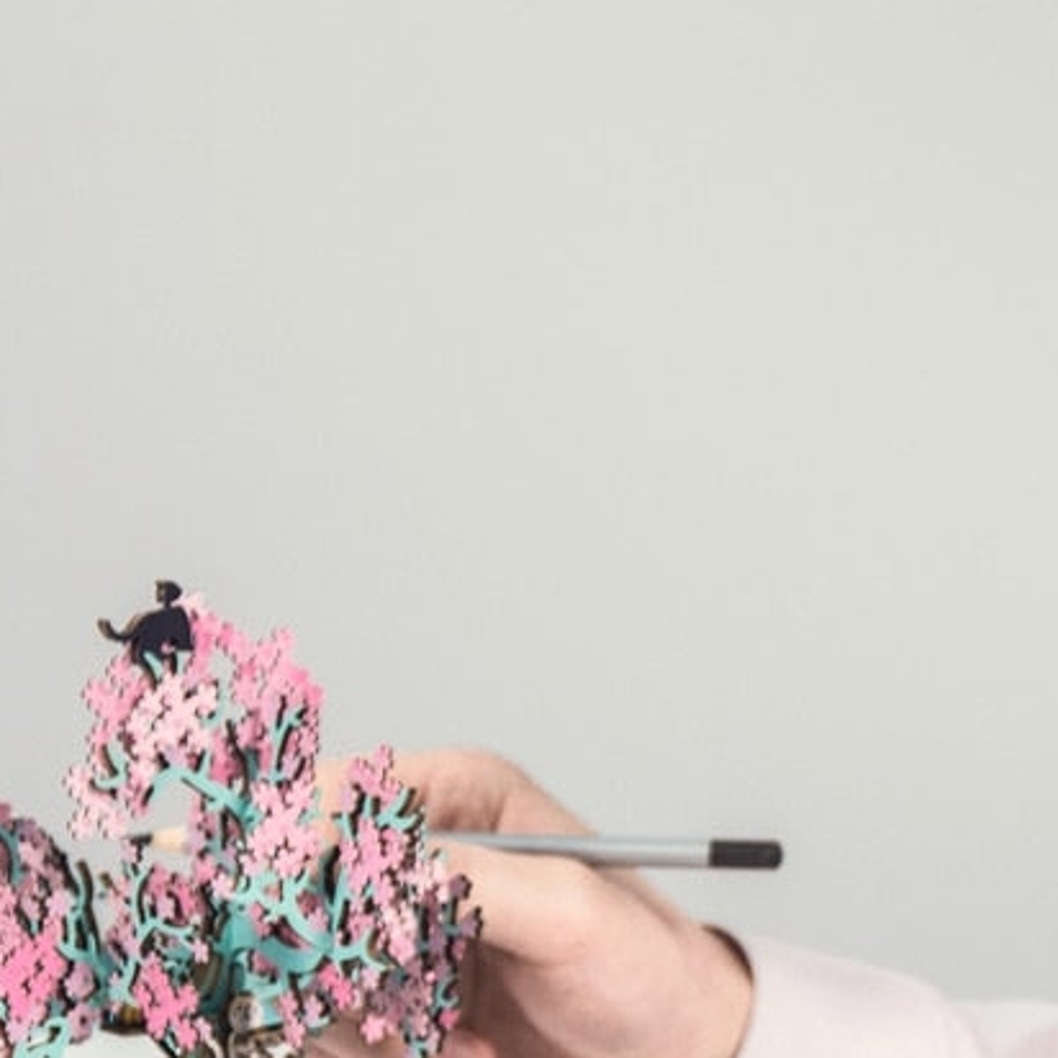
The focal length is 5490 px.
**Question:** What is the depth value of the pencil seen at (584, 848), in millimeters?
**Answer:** 1228 millimeters

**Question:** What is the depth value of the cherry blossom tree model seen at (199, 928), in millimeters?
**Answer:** 1088 millimeters

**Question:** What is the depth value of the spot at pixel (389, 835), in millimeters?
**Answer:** 1089 millimeters

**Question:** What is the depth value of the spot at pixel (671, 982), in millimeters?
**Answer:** 1261 millimeters

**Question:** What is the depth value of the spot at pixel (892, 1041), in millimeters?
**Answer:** 1293 millimeters

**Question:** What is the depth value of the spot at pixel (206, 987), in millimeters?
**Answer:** 1097 millimeters

